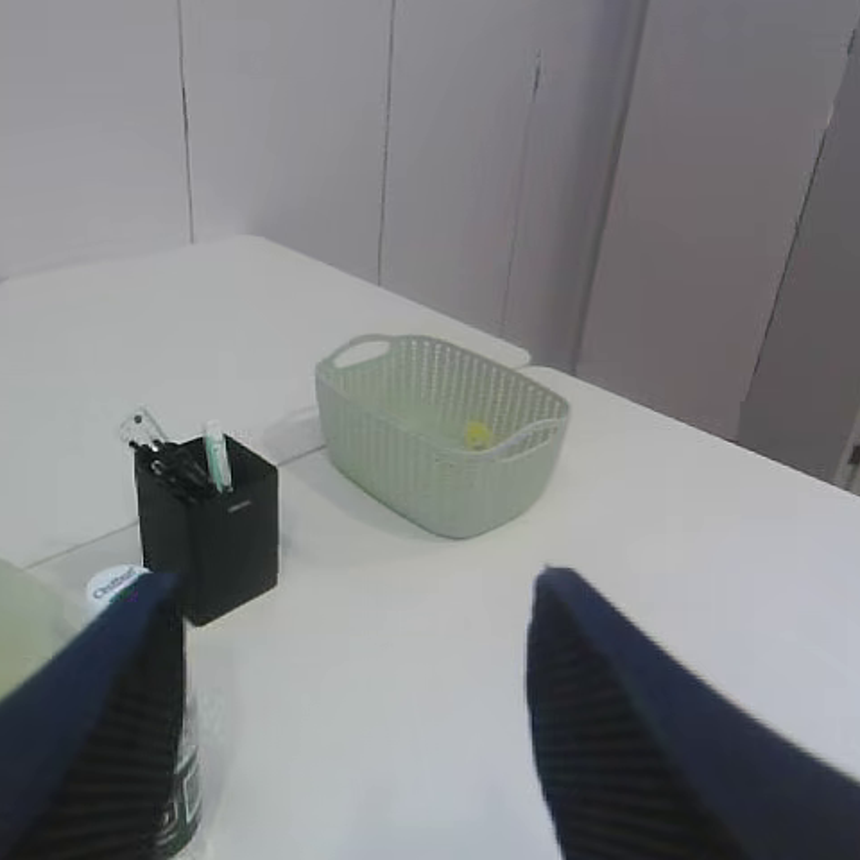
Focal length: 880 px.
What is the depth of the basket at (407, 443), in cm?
74.0
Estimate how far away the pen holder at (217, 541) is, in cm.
62.6
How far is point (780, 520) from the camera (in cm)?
75.8
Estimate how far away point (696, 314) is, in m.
2.006
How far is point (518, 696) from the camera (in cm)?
56.9
